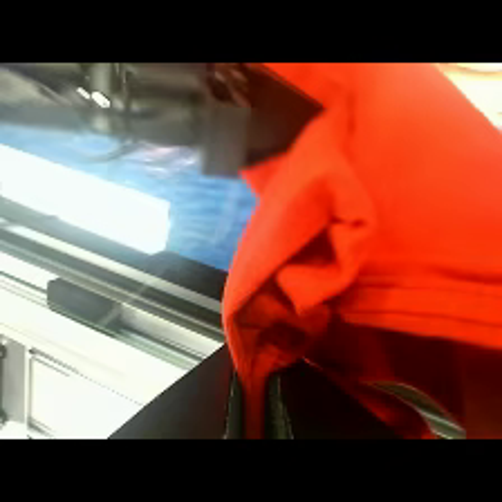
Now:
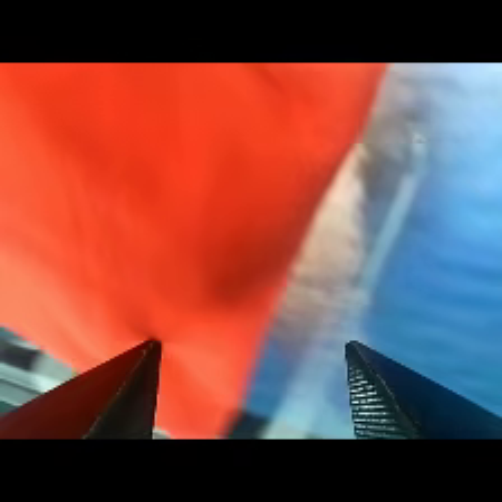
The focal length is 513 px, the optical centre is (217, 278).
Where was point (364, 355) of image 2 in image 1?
on the gripper
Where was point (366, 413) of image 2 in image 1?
on the gripper
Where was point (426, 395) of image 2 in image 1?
on the gripper
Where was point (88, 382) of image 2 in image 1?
on the gripper
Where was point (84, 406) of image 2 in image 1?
on the gripper
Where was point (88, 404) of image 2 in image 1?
on the gripper
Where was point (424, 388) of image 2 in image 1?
on the gripper
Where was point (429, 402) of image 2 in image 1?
on the gripper
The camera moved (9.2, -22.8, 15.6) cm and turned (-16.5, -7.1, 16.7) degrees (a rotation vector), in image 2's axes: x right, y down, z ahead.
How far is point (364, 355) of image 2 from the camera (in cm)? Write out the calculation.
In image 1: it moves with the camera, so can't triangulate
Depth by eye ≈ 15.2 cm
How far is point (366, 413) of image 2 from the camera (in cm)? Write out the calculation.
In image 1: it moves with the camera, so can't triangulate
Depth by eye ≈ 14.7 cm
